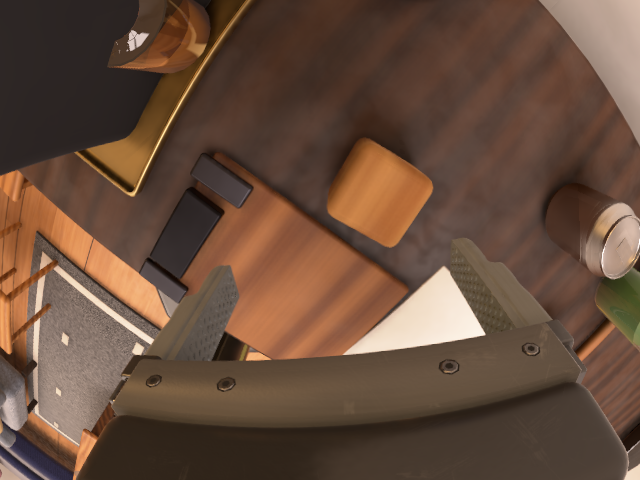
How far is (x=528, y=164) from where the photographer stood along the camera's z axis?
26.2cm

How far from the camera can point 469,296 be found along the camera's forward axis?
131 mm

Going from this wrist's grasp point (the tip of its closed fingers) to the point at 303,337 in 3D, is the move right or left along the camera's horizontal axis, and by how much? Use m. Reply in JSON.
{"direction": "left", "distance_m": 0.028}

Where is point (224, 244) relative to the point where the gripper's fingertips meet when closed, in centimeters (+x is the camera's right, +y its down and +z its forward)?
(-9.9, -1.1, 13.3)

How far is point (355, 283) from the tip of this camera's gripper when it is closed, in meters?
0.147

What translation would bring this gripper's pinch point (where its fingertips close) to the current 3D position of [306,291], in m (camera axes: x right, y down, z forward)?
(-0.024, 0.034, 0.149)

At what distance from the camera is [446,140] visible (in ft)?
0.854

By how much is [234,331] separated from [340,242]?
15.2cm

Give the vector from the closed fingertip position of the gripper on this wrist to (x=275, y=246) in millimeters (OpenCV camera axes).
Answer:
(-51, -9, 132)

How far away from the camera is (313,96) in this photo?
25.3 cm

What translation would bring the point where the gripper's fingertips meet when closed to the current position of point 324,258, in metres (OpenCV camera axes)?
(-0.007, 0.002, 0.134)

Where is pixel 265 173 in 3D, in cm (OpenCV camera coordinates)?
(-4.7, -5.7, 27.9)

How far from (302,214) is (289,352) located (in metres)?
0.157

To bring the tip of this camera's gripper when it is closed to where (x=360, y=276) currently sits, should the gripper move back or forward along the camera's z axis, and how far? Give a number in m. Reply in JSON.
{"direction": "forward", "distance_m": 0.140}

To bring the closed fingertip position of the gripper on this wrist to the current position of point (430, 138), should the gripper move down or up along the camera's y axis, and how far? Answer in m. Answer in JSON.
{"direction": "up", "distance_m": 0.101}

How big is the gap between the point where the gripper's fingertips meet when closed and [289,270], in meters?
0.146

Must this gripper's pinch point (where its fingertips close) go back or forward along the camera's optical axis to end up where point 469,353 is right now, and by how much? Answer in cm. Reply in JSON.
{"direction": "back", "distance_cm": 9.6}

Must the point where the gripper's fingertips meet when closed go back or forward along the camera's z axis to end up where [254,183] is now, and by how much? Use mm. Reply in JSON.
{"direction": "forward", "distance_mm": 110}

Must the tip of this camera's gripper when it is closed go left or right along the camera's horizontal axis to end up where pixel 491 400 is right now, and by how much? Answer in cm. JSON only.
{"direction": "right", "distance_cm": 2.4}

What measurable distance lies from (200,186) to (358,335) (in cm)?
21.2
